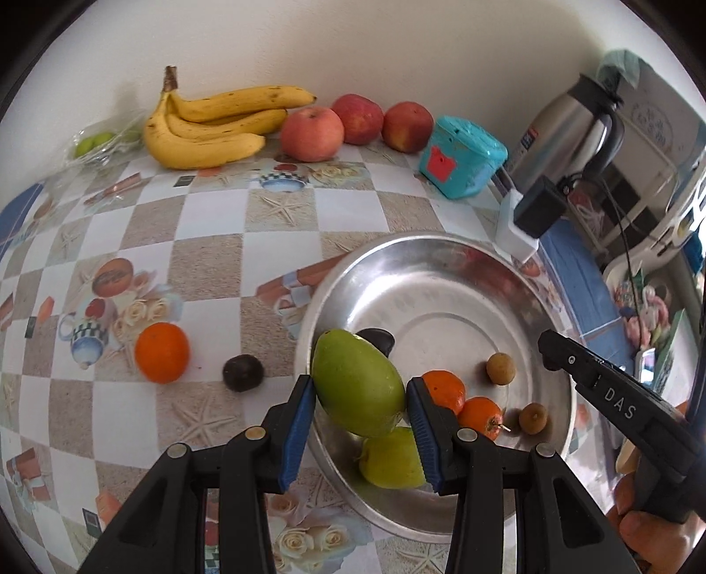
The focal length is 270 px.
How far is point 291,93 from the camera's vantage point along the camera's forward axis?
9.71 inches

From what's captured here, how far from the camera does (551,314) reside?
209 millimetres

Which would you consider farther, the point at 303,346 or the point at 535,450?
the point at 303,346

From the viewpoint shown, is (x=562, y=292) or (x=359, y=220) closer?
(x=359, y=220)

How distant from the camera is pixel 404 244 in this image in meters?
0.206

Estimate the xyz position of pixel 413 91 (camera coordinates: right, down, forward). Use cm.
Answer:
(8.8, -35.1, 32.1)

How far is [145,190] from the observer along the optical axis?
0.699ft

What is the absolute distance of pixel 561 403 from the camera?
7.00 inches

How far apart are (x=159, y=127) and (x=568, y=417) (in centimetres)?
51.9

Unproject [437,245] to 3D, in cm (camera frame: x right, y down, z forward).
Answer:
(6.7, -5.5, 21.7)

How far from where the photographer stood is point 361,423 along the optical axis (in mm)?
106

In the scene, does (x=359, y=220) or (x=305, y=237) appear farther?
(x=359, y=220)

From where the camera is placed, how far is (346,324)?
191 mm

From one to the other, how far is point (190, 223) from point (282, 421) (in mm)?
212

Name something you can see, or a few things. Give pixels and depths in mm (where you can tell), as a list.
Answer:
- steel bowl [441, 274]: 232 mm
- teal box [461, 160]: 254 mm
- steel kettle [569, 128]
- green fruit [392, 459]: 129 mm
- black plug [524, 220]: 254 mm
- dark fruit [242, 373]: 146 mm

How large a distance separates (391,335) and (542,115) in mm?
430

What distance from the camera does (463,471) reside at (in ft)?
0.206

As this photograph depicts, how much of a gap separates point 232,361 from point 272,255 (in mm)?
97
